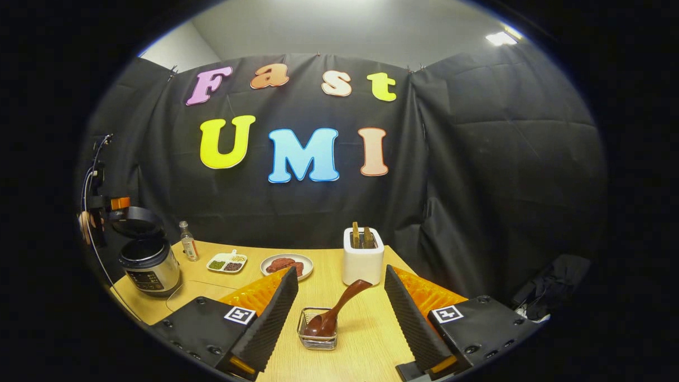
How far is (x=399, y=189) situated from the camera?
1013mm

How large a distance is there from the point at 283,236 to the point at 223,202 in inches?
15.34

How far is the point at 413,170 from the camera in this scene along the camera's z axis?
99.3 centimetres

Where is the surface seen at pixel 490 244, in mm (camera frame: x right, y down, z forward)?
(686, 273, 563)

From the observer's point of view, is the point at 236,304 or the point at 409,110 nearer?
the point at 236,304

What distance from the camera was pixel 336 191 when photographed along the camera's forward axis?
950 mm

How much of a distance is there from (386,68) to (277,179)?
1193mm

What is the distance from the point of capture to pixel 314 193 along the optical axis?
92.6cm

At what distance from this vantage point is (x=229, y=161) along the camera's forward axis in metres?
0.790

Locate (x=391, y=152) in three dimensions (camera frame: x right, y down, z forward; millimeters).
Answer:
(310, -259, 1013)

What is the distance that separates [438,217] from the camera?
34.51 inches

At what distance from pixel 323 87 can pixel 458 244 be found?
1.247 m

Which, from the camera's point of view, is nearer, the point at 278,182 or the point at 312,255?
the point at 312,255

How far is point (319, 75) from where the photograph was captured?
2.946 feet

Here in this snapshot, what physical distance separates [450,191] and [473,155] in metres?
0.257

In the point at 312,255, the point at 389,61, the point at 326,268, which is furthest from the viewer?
the point at 389,61

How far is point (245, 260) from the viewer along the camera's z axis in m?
0.628

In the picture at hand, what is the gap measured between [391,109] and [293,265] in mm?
1127

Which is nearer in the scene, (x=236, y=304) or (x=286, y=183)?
(x=236, y=304)

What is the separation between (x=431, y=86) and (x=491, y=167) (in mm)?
732

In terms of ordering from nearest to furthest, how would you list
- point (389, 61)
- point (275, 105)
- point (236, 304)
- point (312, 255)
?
point (236, 304)
point (312, 255)
point (275, 105)
point (389, 61)

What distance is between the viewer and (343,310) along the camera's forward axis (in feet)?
1.264

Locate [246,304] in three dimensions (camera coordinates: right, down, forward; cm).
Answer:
(-5.5, 7.5, 7.4)
